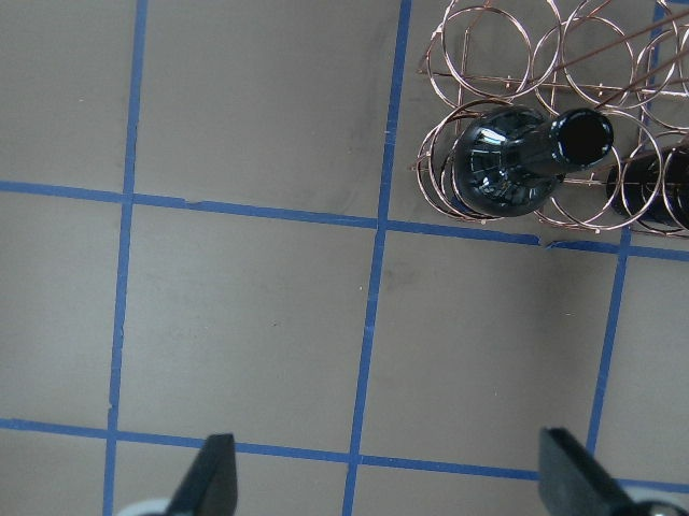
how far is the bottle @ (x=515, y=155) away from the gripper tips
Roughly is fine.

Roughly 7 in.

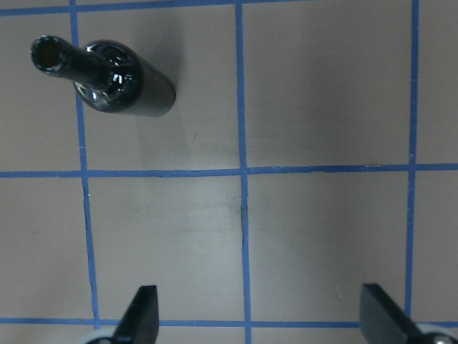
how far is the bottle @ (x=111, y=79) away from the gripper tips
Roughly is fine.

Roughly 9 in.

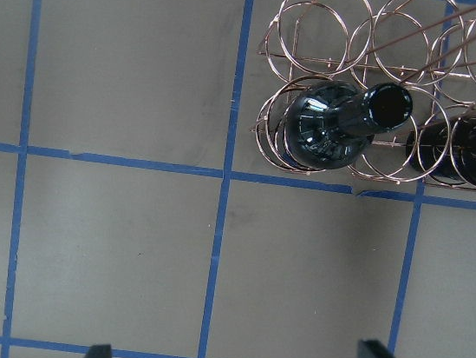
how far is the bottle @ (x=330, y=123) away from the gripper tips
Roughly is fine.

Roughly 8 in.

